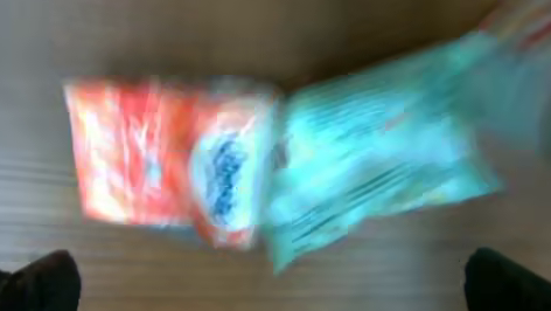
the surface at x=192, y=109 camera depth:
13 cm
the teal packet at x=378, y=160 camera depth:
17 cm
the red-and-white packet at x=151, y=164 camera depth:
14 cm
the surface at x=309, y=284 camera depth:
23 cm
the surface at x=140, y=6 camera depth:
15 cm
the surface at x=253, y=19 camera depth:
16 cm
